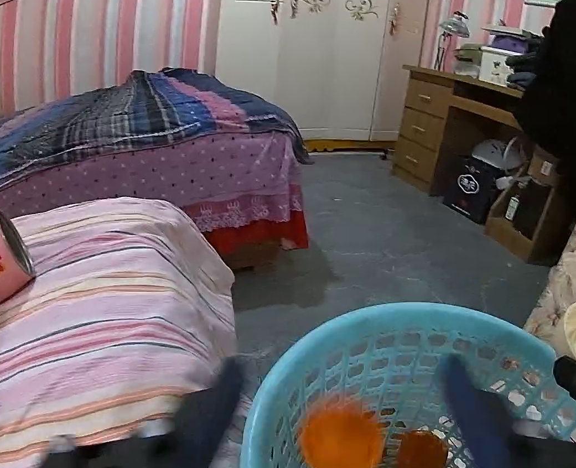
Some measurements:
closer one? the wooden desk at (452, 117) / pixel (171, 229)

Pixel (171, 229).

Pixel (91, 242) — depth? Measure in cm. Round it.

31 cm.

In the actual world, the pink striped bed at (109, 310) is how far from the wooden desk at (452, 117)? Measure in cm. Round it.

187 cm.

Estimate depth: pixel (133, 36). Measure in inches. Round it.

84 in.

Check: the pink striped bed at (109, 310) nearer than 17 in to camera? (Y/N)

Y.

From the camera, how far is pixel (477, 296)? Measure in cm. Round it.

106 cm.

